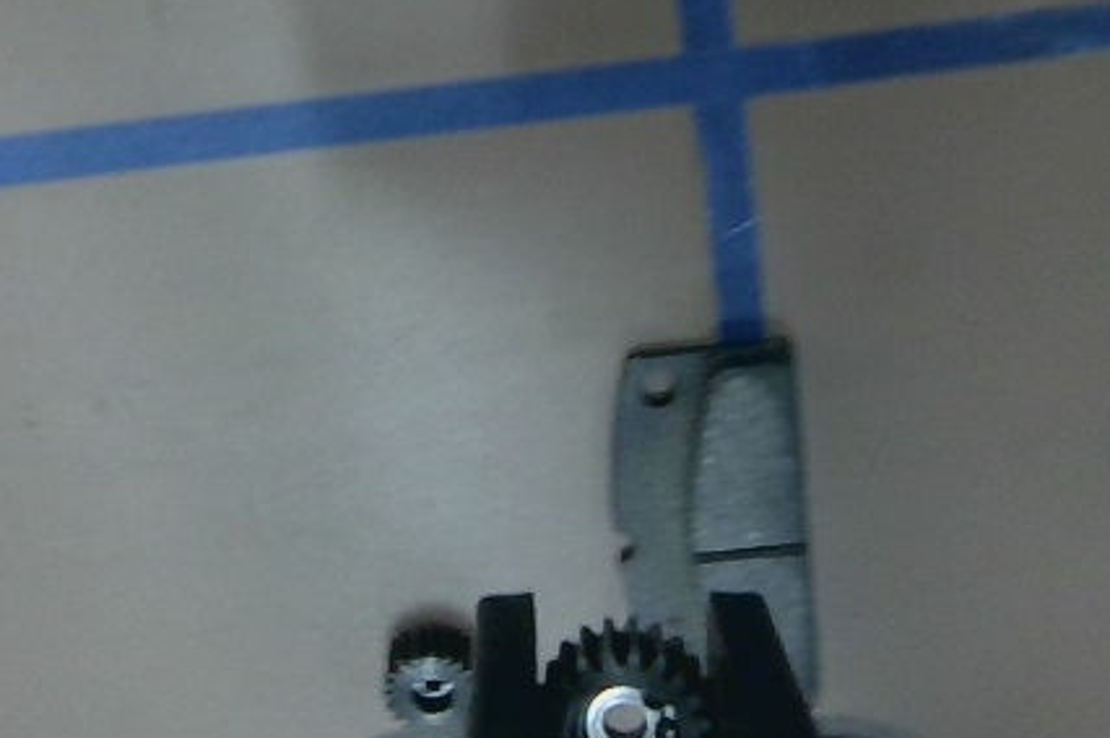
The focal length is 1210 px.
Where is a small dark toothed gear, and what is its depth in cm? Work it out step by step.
Position in the image: (627, 687)
Edge pixels: (559, 726), (705, 717)
Size in pixels = √((705 − 559)² + (726 − 717)²) = 146 px
Real size ≈ 1.8 cm
Distance = focal length × real size / size in pixels = 1210 × 1.8 / 146 = 14.9 cm
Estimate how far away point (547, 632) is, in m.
0.27
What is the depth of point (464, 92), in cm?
23.0
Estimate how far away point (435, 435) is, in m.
0.25
